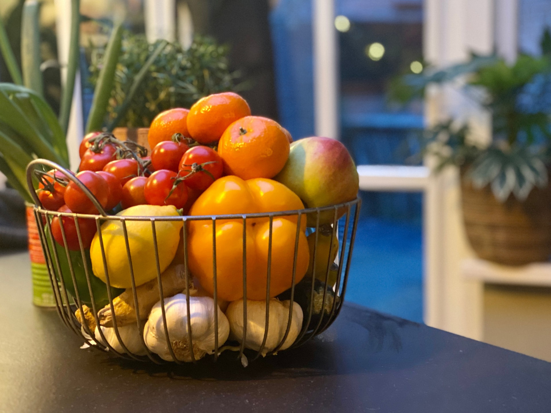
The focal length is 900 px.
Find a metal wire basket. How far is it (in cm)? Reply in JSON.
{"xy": [79, 294], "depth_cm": 76.0}
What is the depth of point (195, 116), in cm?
80.3
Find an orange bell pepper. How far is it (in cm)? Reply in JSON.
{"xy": [255, 239], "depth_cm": 73.4}
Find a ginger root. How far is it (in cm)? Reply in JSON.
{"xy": [143, 298], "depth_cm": 73.6}
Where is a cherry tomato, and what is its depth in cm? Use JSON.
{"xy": [71, 230], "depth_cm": 74.3}
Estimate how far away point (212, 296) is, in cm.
74.2
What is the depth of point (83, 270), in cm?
76.0
